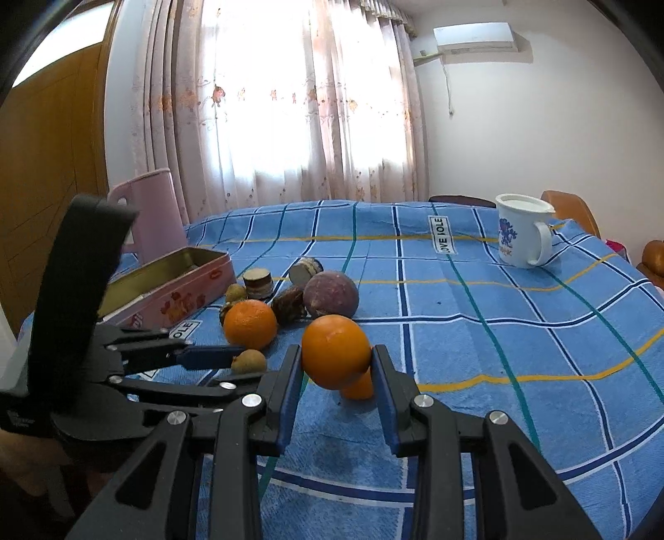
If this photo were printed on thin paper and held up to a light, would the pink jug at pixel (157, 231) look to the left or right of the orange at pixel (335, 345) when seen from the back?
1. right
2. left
1.
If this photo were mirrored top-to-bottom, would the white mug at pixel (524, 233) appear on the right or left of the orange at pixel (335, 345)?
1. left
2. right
2.
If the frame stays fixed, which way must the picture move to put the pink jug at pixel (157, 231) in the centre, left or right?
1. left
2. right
2.
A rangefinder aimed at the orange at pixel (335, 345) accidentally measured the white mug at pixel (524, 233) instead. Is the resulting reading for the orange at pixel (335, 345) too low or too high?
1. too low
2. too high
2.
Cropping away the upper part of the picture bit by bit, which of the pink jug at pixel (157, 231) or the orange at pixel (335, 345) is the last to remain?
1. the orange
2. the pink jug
1.
